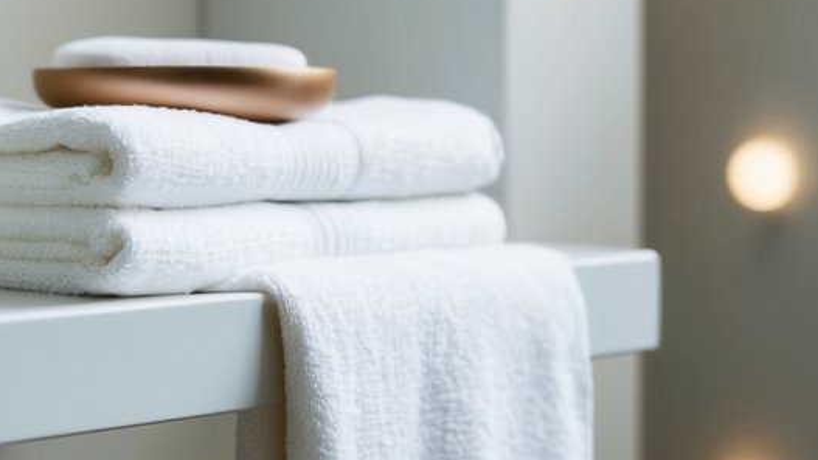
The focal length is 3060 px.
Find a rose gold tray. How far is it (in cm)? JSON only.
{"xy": [191, 86], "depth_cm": 141.8}
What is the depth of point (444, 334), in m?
1.40
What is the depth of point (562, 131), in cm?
165.7
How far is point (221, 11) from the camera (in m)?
1.75
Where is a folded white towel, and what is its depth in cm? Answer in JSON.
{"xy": [177, 151], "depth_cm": 134.3}
